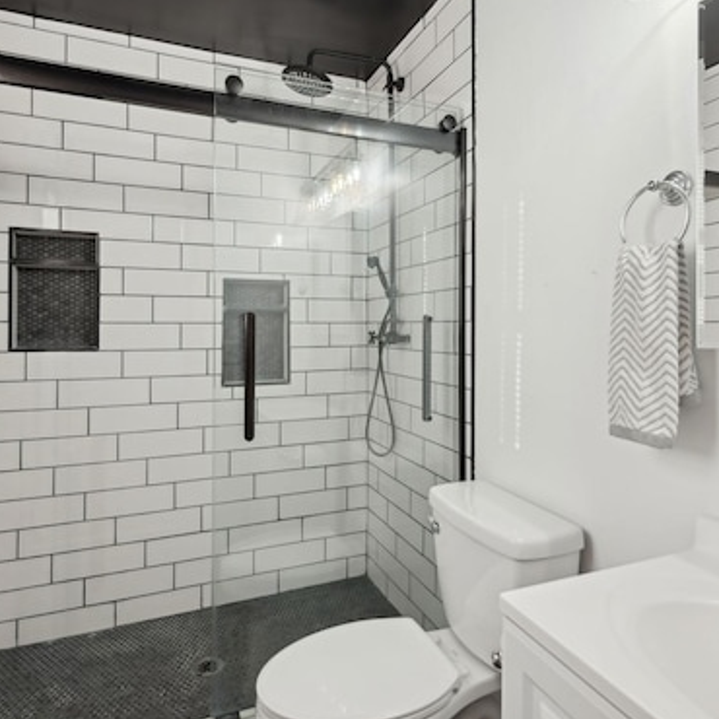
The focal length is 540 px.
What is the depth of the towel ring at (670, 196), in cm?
115.9
